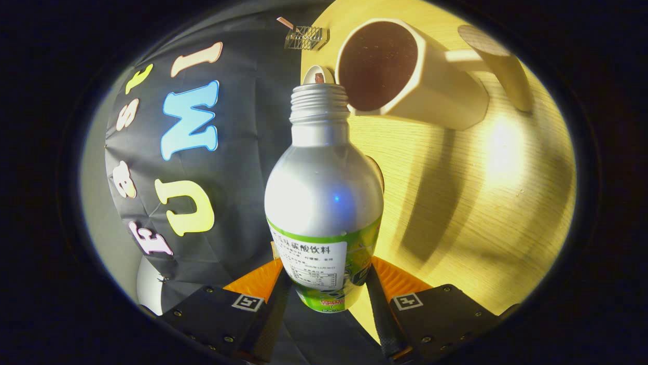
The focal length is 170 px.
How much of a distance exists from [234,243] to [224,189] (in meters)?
0.303

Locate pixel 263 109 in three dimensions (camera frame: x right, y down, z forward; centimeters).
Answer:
(-24.2, -33.3, 58.9)

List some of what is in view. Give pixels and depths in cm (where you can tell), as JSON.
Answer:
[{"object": "small wire rack", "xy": [306, 37]}, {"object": "cup", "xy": [407, 69]}, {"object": "wooden table", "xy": [459, 204], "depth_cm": 13.4}, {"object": "bottle", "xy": [324, 204], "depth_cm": 6.9}]

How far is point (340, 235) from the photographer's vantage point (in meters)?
0.072

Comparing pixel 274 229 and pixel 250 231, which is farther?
pixel 250 231

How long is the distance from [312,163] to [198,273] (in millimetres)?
1096

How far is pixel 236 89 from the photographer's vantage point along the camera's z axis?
0.518 metres

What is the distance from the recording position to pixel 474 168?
113mm

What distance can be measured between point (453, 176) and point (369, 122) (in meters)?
0.166

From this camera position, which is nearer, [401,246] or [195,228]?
[401,246]

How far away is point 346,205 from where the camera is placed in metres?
0.071

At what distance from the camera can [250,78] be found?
522mm

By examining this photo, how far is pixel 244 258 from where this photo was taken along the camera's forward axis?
28.04 inches

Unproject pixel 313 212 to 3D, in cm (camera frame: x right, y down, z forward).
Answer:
(-0.5, 1.4, 6.9)

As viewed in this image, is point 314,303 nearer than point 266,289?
No

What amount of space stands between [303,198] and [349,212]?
0.82 inches

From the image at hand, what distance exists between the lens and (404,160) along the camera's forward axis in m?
0.199

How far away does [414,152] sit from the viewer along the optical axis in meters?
0.181
